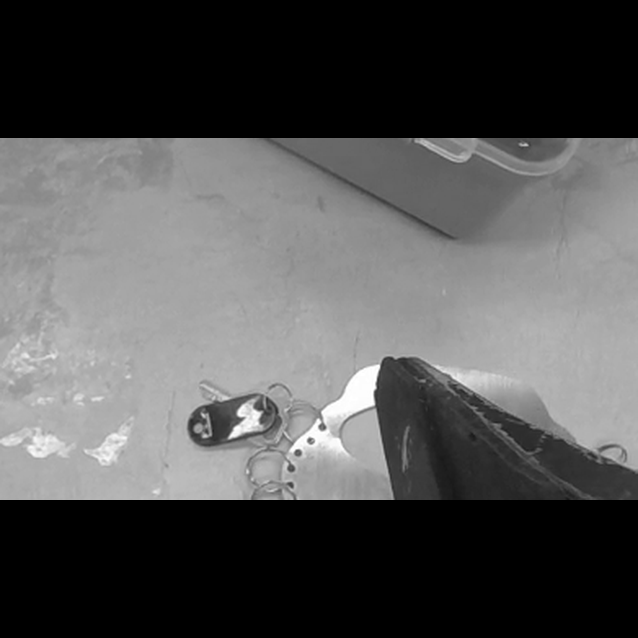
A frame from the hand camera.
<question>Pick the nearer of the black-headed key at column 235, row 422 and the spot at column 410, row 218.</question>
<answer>the black-headed key at column 235, row 422</answer>
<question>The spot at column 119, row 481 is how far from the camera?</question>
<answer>approximately 36.8 cm</answer>
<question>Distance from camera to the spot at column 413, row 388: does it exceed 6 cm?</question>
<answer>yes</answer>
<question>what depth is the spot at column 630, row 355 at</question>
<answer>approximately 42.5 cm</answer>
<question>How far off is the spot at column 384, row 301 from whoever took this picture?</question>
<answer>approximately 42.0 cm</answer>
